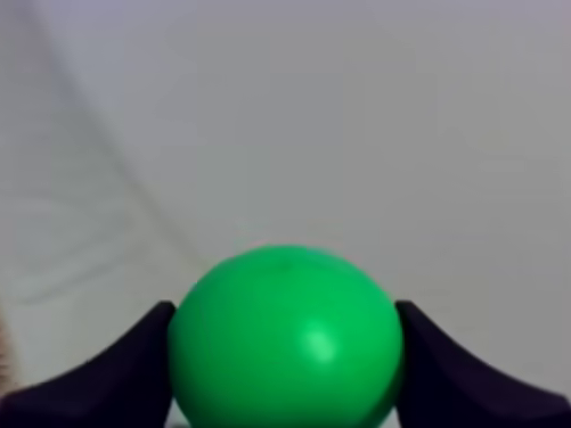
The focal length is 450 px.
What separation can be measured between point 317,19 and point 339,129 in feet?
0.389

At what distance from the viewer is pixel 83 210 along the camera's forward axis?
481 millimetres

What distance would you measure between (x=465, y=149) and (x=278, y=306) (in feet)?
1.185

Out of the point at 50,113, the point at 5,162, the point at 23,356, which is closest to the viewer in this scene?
the point at 23,356

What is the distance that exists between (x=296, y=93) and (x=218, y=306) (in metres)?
0.388

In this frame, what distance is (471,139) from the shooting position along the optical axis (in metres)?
0.400

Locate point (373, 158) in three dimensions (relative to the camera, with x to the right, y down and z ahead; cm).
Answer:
(8.9, -5.6, 44.3)

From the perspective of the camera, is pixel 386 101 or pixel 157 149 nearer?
pixel 386 101

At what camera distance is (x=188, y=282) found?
510mm

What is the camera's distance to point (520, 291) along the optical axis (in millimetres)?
425

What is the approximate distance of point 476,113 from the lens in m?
0.393

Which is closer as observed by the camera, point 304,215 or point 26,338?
point 26,338

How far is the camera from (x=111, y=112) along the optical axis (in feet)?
1.866

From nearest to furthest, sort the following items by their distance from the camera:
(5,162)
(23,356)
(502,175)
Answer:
1. (23,356)
2. (502,175)
3. (5,162)

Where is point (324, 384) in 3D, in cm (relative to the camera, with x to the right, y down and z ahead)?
(0.8, 3.7, 9.2)

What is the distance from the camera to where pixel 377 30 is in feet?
1.331

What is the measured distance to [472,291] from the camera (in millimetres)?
440

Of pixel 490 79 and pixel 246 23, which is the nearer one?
pixel 490 79

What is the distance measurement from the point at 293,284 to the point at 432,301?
0.400 meters

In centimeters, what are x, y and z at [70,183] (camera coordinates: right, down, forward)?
(-25.9, -3.6, 48.7)

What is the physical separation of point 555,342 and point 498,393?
1.496ft

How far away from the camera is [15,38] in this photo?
54.3 centimetres

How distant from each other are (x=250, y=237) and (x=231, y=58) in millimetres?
211
